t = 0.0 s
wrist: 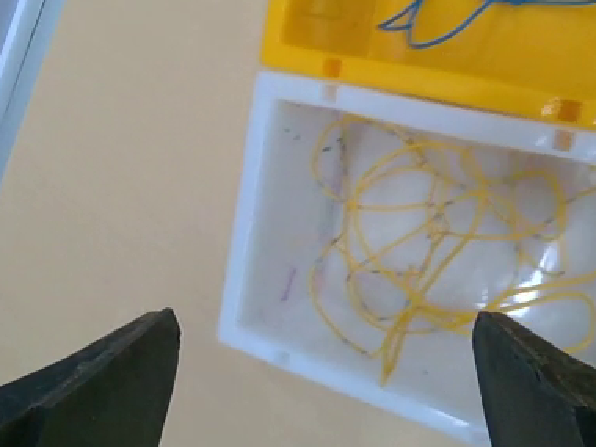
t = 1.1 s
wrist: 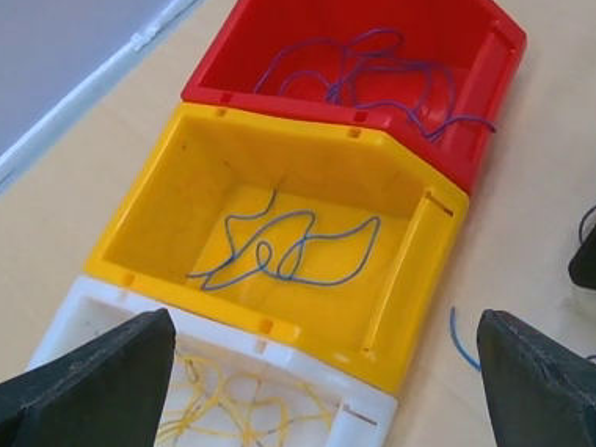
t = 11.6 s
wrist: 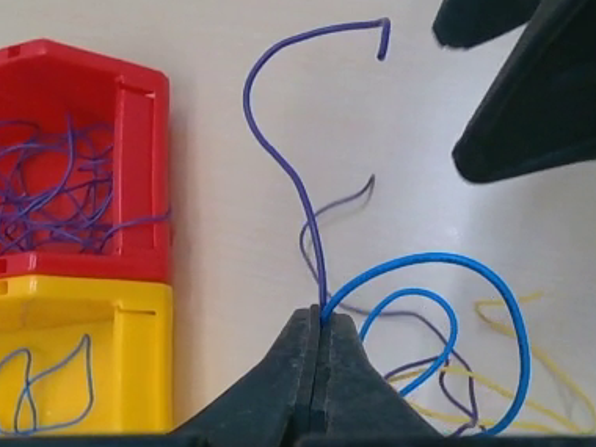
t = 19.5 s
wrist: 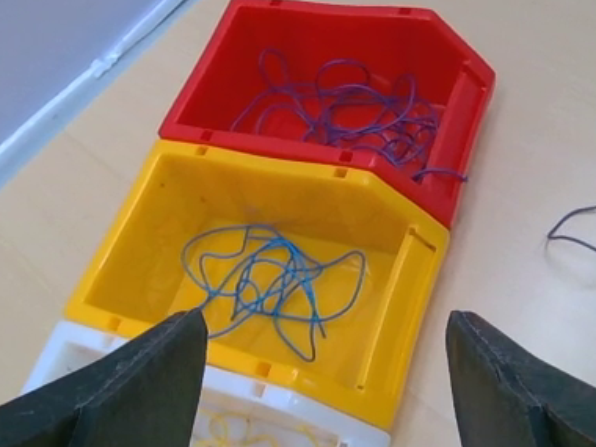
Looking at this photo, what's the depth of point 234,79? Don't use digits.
Seventeen inches

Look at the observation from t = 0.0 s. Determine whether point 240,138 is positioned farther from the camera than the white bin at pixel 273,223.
Yep

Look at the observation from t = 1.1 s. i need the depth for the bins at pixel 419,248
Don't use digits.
Thirteen inches

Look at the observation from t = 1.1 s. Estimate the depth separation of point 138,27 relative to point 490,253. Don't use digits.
Nine inches

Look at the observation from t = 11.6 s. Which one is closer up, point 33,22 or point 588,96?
Point 588,96

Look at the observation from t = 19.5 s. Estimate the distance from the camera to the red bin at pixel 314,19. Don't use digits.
Sixteen inches

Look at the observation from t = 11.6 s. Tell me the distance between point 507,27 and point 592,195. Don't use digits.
Five inches

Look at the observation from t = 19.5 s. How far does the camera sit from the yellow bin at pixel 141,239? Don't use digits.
Fourteen inches

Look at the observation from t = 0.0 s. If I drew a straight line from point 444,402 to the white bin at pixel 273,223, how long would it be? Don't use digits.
Four inches

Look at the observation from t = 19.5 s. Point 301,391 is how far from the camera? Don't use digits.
Eleven inches

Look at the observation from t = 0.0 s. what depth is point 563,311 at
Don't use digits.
Eleven inches

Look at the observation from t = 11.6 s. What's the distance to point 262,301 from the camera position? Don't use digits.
Thirteen inches

